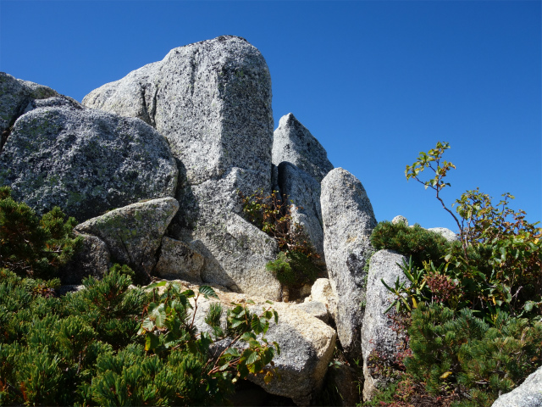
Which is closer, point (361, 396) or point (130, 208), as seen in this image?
point (361, 396)

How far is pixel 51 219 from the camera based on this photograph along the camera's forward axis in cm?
839

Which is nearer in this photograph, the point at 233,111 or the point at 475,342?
the point at 475,342

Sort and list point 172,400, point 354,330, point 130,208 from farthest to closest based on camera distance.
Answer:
1. point 130,208
2. point 354,330
3. point 172,400

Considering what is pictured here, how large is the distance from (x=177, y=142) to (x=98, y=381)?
30.6 feet

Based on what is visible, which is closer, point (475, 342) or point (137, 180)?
point (475, 342)

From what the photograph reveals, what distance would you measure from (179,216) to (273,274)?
2.99m

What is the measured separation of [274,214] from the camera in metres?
11.0

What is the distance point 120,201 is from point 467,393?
27.8ft

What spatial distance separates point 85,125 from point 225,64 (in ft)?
13.3

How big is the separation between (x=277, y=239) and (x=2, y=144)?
7048mm

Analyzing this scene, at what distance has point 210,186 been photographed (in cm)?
1120

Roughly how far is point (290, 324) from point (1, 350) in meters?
4.34

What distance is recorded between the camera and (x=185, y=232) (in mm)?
11008

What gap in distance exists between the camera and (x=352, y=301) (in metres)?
8.18

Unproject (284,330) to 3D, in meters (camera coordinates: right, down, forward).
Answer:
(0.22, 2.03, 6.89)

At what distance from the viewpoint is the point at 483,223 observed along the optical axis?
7.70 meters

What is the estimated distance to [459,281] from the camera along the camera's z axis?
657cm

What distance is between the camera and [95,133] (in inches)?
431

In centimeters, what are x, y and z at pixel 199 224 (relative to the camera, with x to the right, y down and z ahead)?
(-183, 53, 1097)

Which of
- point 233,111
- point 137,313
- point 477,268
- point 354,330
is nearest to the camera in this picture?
point 137,313

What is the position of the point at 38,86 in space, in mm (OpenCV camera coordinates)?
(-6409, -3210, 11820)

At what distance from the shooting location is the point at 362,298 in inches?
320
